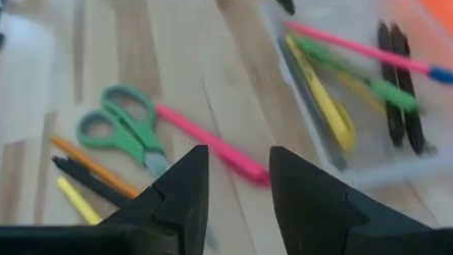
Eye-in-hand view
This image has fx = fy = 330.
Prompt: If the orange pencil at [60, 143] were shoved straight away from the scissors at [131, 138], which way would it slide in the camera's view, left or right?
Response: left

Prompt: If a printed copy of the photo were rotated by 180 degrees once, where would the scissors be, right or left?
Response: right

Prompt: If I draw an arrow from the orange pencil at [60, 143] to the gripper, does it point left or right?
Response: right

